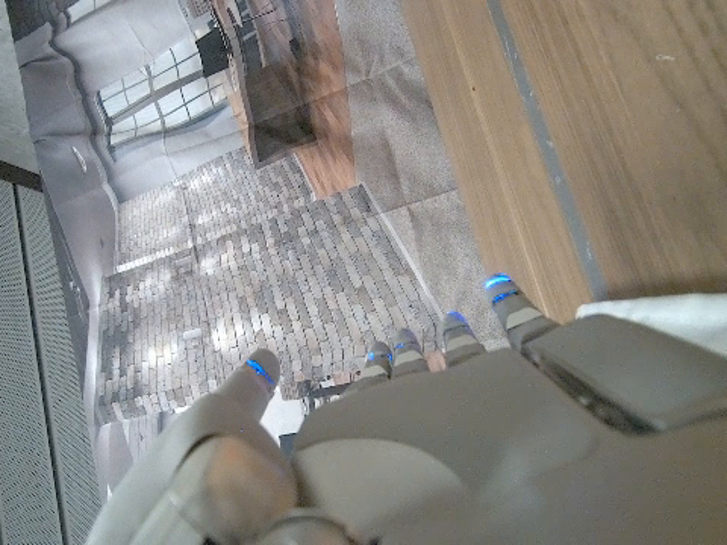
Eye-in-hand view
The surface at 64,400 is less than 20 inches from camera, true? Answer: No.
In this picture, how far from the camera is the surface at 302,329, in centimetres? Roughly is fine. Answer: 59 centimetres.
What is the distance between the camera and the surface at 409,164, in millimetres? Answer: 575 millimetres.
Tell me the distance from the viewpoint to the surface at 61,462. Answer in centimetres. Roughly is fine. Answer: 109 centimetres.
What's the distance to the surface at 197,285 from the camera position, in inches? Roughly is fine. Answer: 24 inches.
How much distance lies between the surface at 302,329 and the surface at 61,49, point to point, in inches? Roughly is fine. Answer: 32 inches.
